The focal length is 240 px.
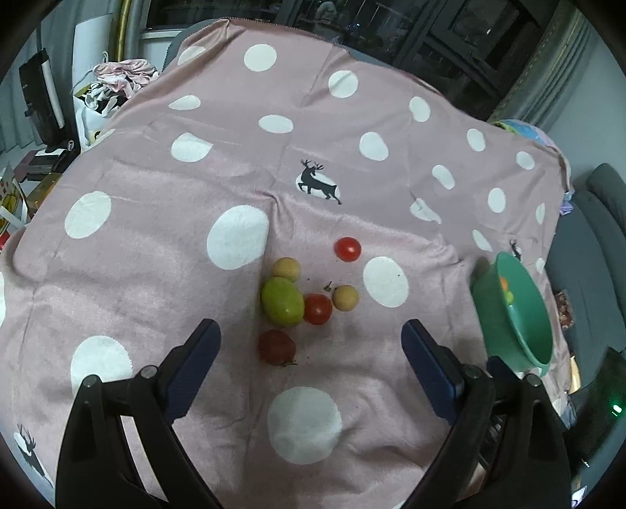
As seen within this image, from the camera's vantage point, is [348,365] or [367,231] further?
[367,231]

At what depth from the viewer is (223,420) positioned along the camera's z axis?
4.72 inches

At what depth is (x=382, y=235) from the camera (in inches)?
11.62

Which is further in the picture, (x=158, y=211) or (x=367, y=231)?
(x=367, y=231)

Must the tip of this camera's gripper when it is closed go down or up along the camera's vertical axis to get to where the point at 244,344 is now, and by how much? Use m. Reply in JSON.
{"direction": "down", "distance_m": 0.028}

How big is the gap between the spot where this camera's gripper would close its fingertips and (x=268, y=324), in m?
0.079

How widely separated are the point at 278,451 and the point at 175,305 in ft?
0.482

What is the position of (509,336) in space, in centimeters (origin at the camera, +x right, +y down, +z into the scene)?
(24.5, 10.1, 21.5)

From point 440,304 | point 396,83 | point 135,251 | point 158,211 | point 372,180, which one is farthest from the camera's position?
point 396,83

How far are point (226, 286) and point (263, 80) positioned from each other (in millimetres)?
440

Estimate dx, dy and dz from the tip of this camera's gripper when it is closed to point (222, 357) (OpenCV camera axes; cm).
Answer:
(-6.6, 3.8, 2.3)

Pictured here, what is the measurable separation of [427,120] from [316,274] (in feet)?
1.626

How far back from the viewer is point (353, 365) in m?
0.207

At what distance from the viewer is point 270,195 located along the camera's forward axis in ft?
0.825

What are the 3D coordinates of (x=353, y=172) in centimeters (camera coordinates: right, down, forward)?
(6.8, -14.5, 39.5)

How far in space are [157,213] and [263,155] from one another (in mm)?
188

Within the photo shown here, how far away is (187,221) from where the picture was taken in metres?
0.223

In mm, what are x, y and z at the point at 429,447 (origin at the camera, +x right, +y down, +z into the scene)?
(117, 193, 164)

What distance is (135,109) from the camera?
0.313 m

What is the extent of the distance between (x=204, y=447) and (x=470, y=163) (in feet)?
2.387

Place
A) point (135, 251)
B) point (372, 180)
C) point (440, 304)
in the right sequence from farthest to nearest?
1. point (372, 180)
2. point (440, 304)
3. point (135, 251)

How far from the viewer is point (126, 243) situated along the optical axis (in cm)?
18.7

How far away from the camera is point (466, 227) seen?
0.446 m

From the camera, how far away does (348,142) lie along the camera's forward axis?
1.386 feet

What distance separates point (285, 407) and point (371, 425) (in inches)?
3.20

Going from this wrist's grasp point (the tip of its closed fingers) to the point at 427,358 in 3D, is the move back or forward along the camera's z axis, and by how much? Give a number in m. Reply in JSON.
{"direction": "back", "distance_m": 0.050}

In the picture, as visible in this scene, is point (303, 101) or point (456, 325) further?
point (303, 101)
